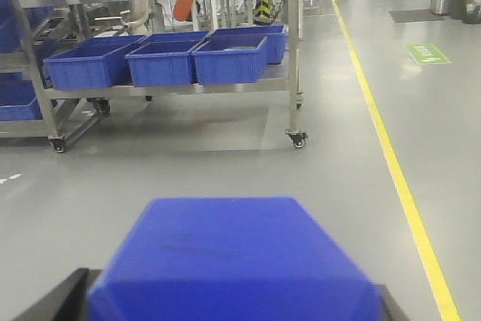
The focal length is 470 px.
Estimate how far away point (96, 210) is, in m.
2.227
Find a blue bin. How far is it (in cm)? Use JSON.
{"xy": [226, 59], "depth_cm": 243.4}
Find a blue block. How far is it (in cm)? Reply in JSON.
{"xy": [235, 319], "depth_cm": 7.3}
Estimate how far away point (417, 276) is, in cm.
162.7
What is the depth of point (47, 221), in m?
2.185
